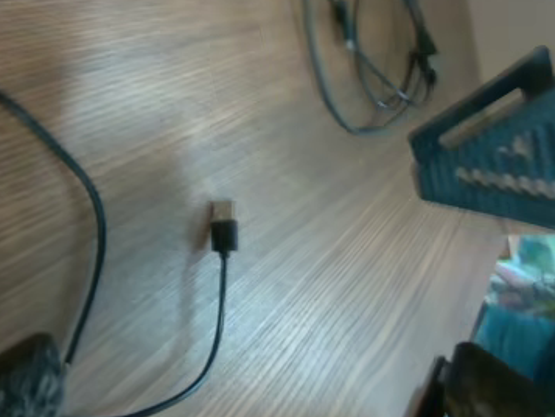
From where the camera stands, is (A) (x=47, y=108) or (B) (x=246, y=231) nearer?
(A) (x=47, y=108)

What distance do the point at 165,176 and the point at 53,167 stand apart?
6.0 cm

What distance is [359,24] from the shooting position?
0.43 metres

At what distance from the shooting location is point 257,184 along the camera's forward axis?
31.0 cm

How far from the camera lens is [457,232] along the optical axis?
631 mm

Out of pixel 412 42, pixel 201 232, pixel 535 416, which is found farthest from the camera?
pixel 412 42

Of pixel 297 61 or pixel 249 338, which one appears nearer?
pixel 249 338

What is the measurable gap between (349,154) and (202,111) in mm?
168

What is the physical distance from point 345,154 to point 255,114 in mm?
116

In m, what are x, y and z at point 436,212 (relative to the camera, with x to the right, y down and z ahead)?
(0.176, 0.004, 0.567)

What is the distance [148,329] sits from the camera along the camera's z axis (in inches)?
9.40

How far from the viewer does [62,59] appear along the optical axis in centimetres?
20.6

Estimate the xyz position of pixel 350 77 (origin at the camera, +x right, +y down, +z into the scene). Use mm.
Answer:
(60, -110, 418)

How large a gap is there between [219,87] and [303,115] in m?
0.09

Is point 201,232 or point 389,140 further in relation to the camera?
point 389,140

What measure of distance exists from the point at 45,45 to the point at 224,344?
0.576 ft

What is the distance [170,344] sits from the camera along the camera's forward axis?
249 mm

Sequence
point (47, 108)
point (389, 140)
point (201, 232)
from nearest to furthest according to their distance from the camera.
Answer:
point (47, 108)
point (201, 232)
point (389, 140)

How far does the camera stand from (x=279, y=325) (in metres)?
0.32

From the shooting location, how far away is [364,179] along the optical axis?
1.413 ft

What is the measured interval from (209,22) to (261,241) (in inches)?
5.23

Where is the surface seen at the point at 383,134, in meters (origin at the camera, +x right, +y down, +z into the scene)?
(0.097, -0.068, 0.465)

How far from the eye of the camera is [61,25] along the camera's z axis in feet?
0.68
